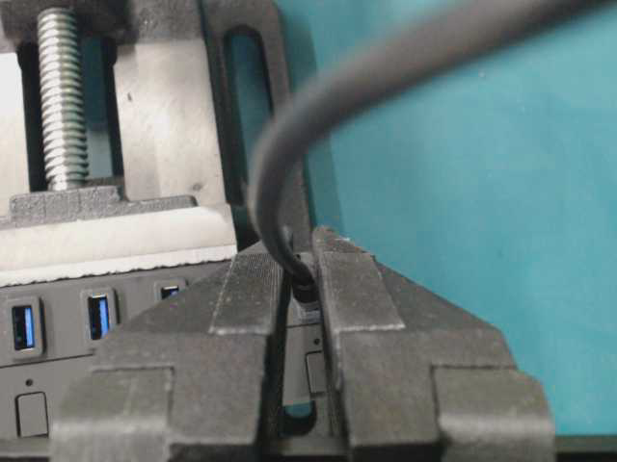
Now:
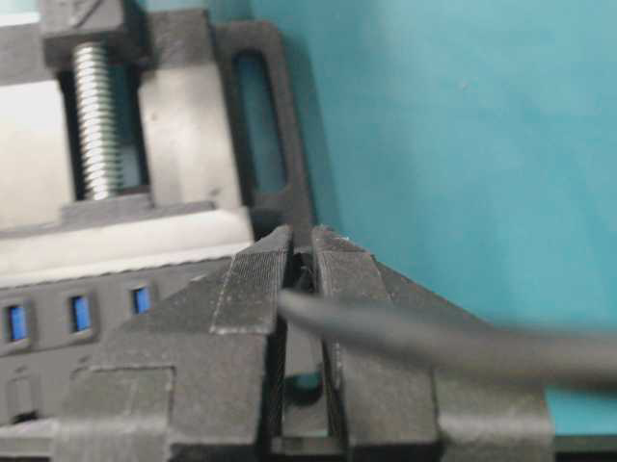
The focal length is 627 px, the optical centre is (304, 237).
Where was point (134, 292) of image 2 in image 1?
[95, 301]
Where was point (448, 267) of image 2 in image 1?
[462, 279]
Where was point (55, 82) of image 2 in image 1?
[16, 55]
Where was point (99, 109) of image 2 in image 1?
[64, 85]
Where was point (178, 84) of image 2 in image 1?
[159, 61]
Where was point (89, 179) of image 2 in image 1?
[48, 167]
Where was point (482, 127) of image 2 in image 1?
[502, 123]
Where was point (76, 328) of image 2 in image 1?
[23, 344]
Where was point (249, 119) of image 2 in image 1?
[240, 106]
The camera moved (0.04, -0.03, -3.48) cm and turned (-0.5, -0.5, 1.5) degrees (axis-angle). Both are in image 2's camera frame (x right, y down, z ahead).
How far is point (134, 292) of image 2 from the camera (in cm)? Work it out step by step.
Same point in image 1: (95, 301)
Lens distortion: small
Corrected for the turn = (95, 301) rotated by (0.5, 0.5, -1.5) degrees = (103, 301)
Shift in x = 103 - 134 = -31 px
Pixels from centre = 103 - 304 = -201 px
Depth = (focal length * move right - pixels from centre * move ahead) / shift = (627 * 0.04 - (-201) * (-3.48)) / (-31) = (25.08 - 699.48) / (-31) = -674.4 / (-31) = 21.8 cm
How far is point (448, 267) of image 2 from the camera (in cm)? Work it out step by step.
Same point in image 1: (462, 279)
Lens distortion: small
Corrected for the turn = (462, 279) rotated by (0.5, 0.5, -1.5) degrees = (469, 269)
Shift in x = 469 - 448 = 21 px
Pixels from centre = 469 - 304 = 165 px
Depth = (focal length * move right - pixels from centre * move ahead) / shift = (627 * 0.04 - 165 * (-3.48)) / 21 = (25.08 - (-574.2)) / 21 = 599.28 / 21 = 28.5 cm
